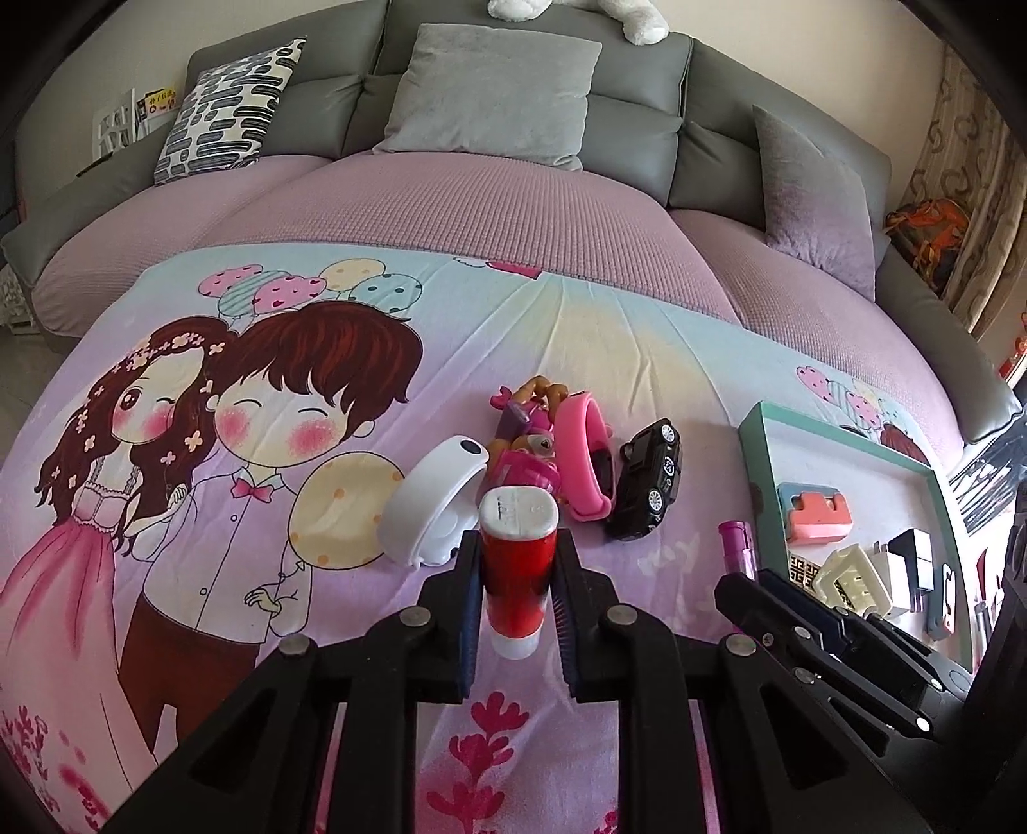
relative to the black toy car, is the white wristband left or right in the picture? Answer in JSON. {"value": "left"}
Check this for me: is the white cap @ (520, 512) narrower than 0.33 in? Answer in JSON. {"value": false}
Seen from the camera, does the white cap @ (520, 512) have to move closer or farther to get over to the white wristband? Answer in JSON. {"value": "farther"}
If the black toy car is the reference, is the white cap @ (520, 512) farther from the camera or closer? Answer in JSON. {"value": "closer"}
